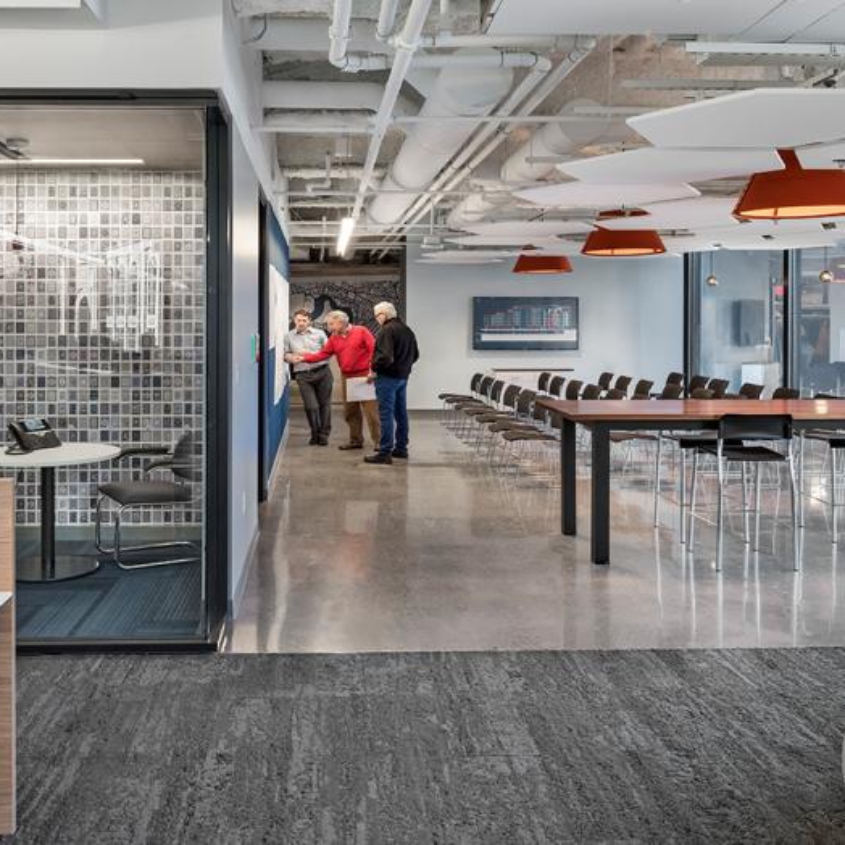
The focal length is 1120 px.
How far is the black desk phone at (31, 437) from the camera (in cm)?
550.0
